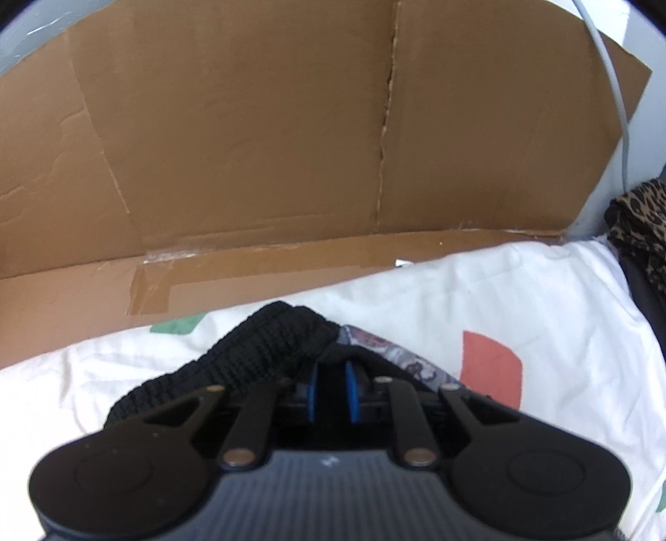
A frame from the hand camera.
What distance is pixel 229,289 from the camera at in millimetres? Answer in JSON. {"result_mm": 218}
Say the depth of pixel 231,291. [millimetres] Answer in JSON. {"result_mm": 217}
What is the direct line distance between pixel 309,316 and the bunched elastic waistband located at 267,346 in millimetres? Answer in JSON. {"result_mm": 22}
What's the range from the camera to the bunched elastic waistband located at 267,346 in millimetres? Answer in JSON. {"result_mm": 129}
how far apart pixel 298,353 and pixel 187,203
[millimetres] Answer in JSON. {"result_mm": 149}
